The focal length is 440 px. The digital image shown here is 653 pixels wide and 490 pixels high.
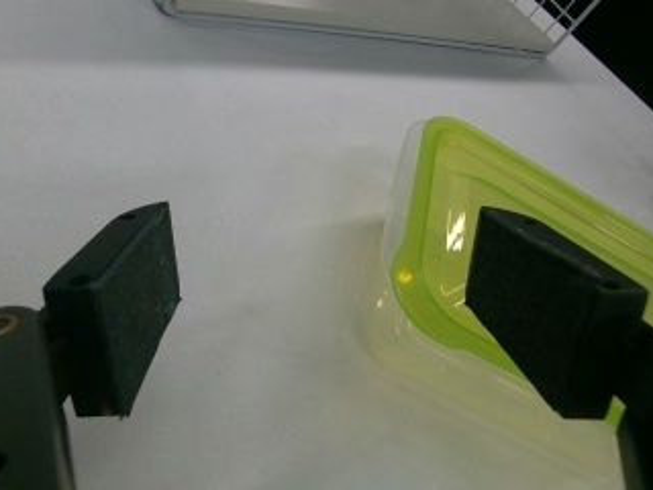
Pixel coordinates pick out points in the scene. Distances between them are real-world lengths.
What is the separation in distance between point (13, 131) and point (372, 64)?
0.23 metres

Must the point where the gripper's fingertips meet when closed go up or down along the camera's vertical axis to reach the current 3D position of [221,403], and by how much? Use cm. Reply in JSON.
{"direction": "down", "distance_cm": 5.3}

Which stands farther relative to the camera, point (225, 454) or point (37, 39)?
point (37, 39)

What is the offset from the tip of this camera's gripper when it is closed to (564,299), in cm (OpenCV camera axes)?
(4.5, 1.4, -2.6)

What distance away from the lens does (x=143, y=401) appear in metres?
0.12

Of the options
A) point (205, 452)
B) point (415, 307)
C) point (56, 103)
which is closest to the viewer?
point (205, 452)

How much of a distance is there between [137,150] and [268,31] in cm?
14.0

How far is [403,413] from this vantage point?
0.16m

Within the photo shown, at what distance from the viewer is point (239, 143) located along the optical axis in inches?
7.94

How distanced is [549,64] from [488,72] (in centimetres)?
13.4

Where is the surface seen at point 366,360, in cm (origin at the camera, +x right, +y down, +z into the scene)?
(1.4, 4.3, 16.6)

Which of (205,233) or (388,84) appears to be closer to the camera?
(205,233)

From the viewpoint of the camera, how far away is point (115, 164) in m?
0.16

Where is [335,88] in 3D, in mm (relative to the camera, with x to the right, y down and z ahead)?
(5, -94, 267)

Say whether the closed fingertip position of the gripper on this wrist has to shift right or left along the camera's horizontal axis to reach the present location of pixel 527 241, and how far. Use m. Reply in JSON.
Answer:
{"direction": "right", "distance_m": 0.043}

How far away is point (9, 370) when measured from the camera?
0.06 m

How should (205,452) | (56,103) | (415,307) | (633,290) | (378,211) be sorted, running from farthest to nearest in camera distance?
(378,211) → (56,103) → (415,307) → (205,452) → (633,290)

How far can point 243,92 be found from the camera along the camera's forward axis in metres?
0.23

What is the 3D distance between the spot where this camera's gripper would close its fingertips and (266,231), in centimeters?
7.4

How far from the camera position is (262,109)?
0.22 meters

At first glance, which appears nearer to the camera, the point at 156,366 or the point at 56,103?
the point at 156,366

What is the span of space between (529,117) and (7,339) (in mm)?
397

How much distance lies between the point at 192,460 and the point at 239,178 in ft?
0.37

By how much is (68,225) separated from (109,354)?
0.288 feet

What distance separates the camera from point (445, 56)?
0.37 metres

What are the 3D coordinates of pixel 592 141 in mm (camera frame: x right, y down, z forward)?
(233, -91, 405)

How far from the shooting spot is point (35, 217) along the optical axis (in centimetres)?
13.8
